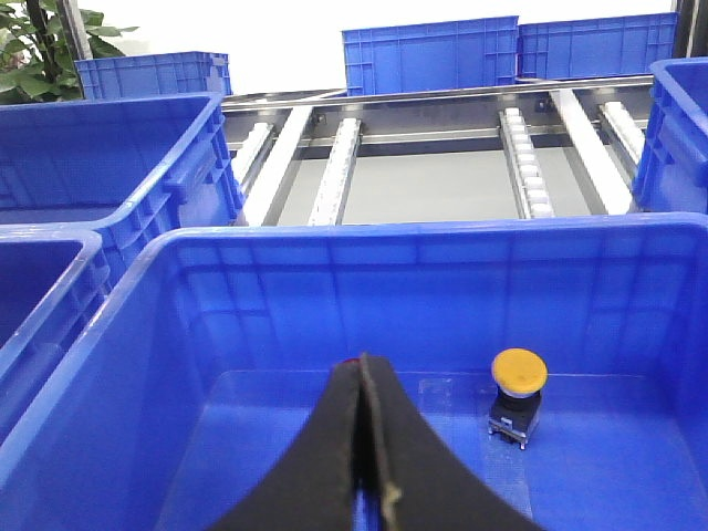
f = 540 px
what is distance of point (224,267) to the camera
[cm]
45.5
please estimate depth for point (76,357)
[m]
0.340
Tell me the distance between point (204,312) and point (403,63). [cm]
107.2
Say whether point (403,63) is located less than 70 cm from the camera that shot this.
No.
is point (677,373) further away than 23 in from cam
No.
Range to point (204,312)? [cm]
48.6
